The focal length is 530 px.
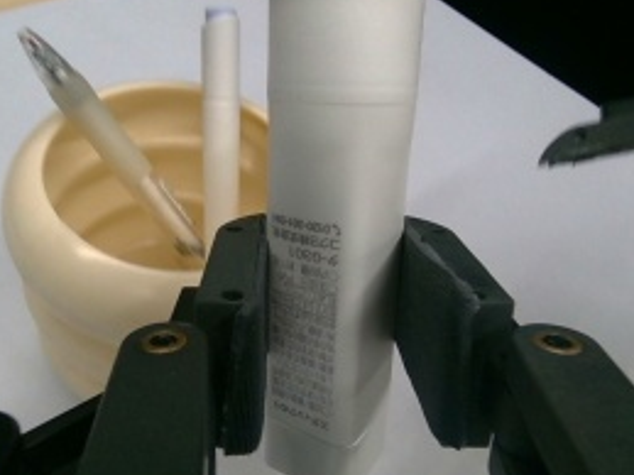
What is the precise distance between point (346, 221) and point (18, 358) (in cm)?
18.0

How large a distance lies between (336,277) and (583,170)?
357 millimetres

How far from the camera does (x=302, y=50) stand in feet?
0.279

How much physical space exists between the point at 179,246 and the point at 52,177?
4.9 cm

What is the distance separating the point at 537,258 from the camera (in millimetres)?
322

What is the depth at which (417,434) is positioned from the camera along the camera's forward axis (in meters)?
0.233

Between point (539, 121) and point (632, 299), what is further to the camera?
point (539, 121)

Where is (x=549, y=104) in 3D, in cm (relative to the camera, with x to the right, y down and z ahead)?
(18.5, -10.6, 43.4)

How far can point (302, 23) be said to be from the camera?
84mm

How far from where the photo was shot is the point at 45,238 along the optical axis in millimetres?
138

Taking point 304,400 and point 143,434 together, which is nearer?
point 143,434

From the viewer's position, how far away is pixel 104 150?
16.5cm

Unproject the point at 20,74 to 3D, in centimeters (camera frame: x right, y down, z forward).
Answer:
(-17.3, -9.5, 30.6)

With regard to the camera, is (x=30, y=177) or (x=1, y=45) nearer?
(x=30, y=177)

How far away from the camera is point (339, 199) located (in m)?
0.090

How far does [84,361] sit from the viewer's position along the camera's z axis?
16.5cm

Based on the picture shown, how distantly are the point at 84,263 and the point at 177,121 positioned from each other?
0.262ft

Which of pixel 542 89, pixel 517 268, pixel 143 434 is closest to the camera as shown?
pixel 143 434

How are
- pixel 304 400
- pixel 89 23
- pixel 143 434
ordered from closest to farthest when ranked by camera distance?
1. pixel 143 434
2. pixel 304 400
3. pixel 89 23

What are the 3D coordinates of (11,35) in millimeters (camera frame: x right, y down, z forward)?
(-190, -125, 325)

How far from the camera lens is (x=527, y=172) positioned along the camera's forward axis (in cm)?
37.1

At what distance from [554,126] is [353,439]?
386 millimetres
